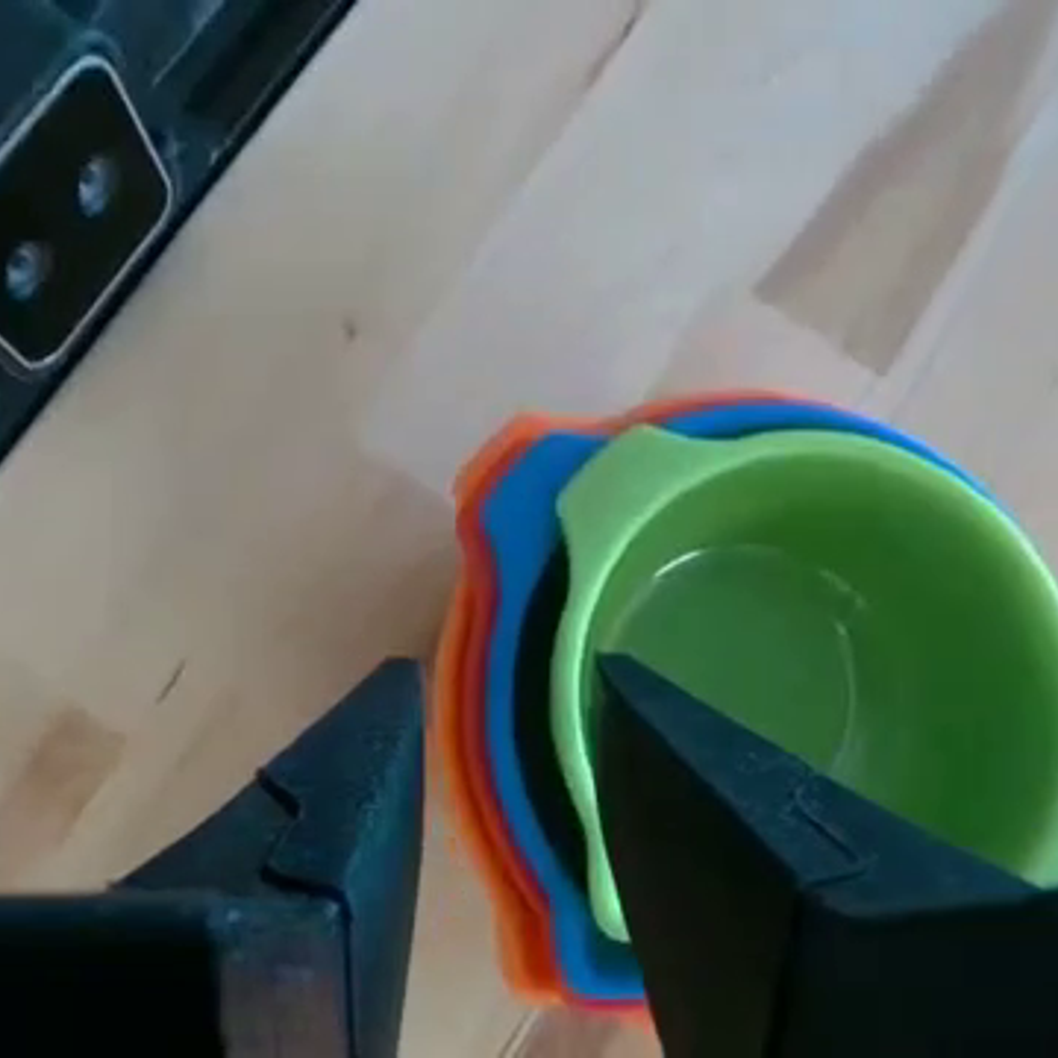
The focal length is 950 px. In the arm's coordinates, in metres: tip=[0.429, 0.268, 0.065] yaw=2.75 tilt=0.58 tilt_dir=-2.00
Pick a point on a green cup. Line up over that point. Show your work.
Green cup: pixel (803, 571)
Where the gripper would land: (510, 696)
Error right in the picture ≈ 0.046 m
Error up in the picture ≈ 0.019 m
Picture right, in the arm's axes = (cos(yaw), sin(yaw)) = (cos(2.75), sin(2.75)) = (-0.924, 0.382)
Picture up, in the arm's axes = (-sin(yaw), cos(yaw)) = (-0.382, -0.924)
Move = error right × picture right + error up × picture up = 0.046 × (-0.924, 0.382) + 0.019 × (-0.382, -0.924) = (-0.050, 0.000) m
Goal = tip + move = (0.429, 0.268) + (-0.050, 0.000) = (0.379, 0.268) m
Length of the move = √((-0.050)² + 0.000²) = 0.050 m
Lined up to begin with (within 0.02 m)? 0.050 ≥ 0.02, so no
